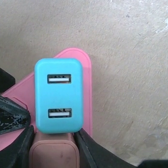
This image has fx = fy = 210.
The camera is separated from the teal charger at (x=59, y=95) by 11 cm.
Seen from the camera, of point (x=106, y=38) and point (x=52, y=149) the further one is point (x=106, y=38).
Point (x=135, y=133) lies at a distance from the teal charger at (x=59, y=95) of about 11 cm.
